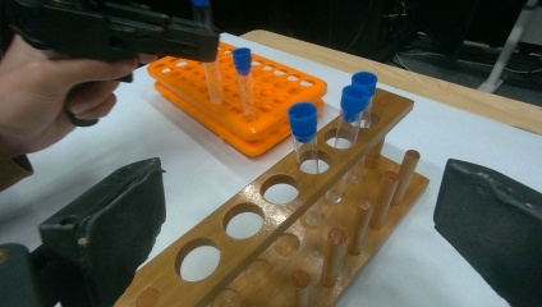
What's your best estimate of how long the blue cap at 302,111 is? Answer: 2.2 cm
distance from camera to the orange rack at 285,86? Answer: 33.4 cm
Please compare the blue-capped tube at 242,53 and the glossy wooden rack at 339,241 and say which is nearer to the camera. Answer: the glossy wooden rack
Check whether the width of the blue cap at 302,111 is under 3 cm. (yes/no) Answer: yes
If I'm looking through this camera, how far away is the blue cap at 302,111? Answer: 15.8 cm
